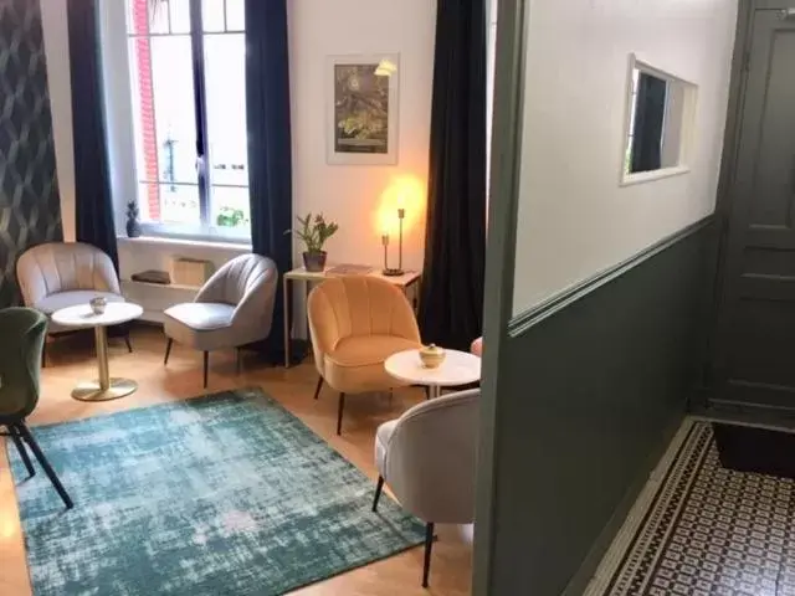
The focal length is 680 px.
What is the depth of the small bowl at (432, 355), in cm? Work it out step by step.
Endpoints: (419, 355), (445, 355)
True size ≈ 12.9 cm
Apparent size = 445 - 419 = 26 px
Depth = focal length · true size / apparent size = 680 · 12.9 / 26 = 337.4 cm
